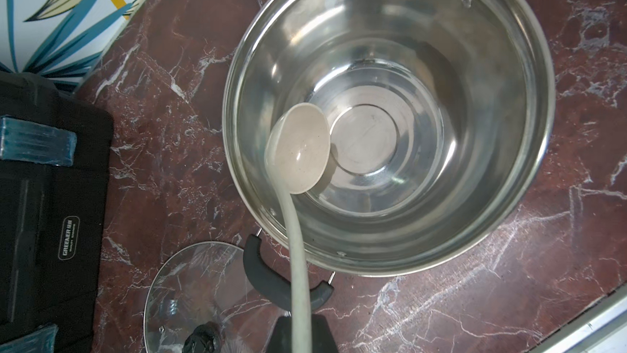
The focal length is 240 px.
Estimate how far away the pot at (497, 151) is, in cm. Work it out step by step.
Real size ≈ 25.8 cm
Opposite edges: (222, 124), (552, 124)
Size in pixels = 552 - 222 = 330 px
Distance = focal length * real size / size in pixels = 240 * 25.8 / 330 = 18.8 cm
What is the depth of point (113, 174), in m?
0.41
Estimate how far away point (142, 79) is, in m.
0.41
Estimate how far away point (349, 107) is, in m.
0.32
